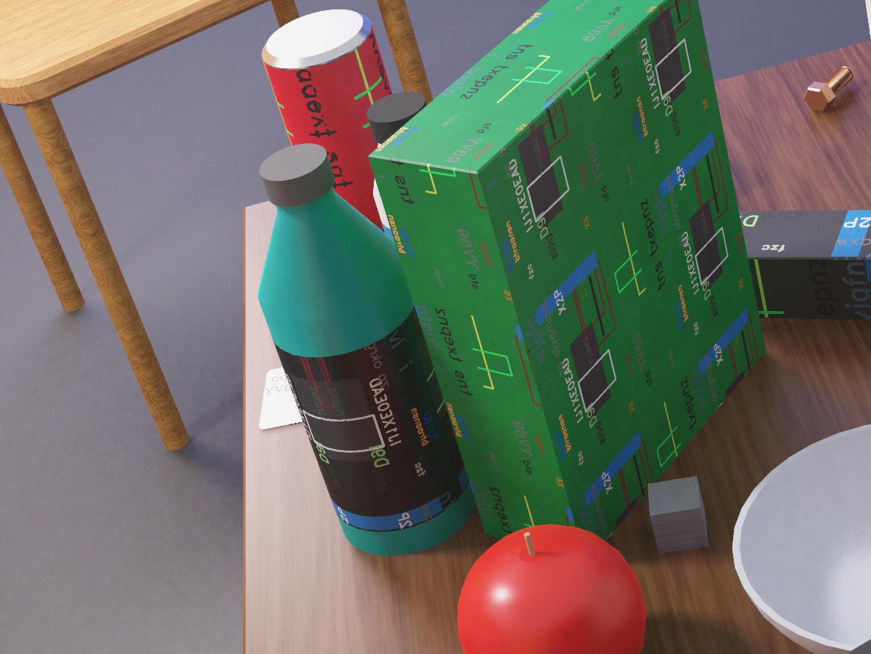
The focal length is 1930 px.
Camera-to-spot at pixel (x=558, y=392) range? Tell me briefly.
Looks like 0.820 metres.

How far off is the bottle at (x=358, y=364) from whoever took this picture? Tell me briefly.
Close to 0.840 metres.

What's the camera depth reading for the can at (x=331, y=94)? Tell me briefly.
I'd say 1.093 metres.

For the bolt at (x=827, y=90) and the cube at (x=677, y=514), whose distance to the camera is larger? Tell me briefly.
The bolt is more distant.

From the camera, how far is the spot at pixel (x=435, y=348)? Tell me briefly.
It's 0.834 metres away.

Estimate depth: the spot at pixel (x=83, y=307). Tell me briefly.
Close to 2.394 metres.

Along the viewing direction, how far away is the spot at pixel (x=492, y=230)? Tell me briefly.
Somewhere near 0.764 metres.

